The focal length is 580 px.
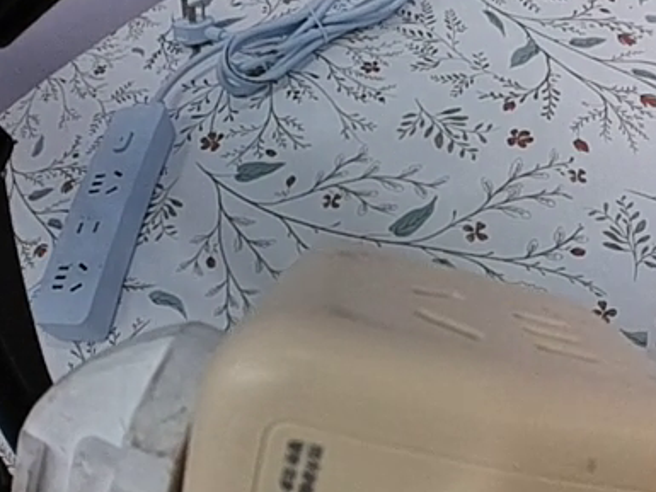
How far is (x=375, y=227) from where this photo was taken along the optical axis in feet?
1.076

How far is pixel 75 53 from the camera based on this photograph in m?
0.547

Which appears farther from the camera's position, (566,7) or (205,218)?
(566,7)

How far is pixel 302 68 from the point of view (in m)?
0.427

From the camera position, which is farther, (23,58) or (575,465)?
(23,58)

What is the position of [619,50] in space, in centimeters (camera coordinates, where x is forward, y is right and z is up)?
(38.4, 21.6, 15.2)

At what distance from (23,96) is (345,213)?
0.403m

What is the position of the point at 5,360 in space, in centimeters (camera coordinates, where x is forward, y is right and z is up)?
(8.4, -5.3, -1.8)

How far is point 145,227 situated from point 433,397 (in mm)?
343

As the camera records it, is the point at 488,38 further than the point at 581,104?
Yes

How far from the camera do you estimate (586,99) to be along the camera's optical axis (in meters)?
0.358

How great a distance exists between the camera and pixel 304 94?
0.408 m

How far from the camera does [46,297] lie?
312 millimetres

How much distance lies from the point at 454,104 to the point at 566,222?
0.118 metres

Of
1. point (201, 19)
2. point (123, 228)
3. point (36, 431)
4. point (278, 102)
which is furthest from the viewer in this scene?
point (201, 19)

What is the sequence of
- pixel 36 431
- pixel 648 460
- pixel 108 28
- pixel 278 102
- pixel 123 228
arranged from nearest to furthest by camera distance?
1. pixel 648 460
2. pixel 36 431
3. pixel 123 228
4. pixel 278 102
5. pixel 108 28

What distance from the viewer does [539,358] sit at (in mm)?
53

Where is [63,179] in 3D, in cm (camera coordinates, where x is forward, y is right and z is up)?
(41.0, -20.1, 5.1)

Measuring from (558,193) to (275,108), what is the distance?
0.204 meters

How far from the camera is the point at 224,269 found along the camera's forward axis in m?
0.332

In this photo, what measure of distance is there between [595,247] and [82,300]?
0.284 metres

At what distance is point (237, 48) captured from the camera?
0.398 m

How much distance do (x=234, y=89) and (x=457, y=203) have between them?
7.45 inches
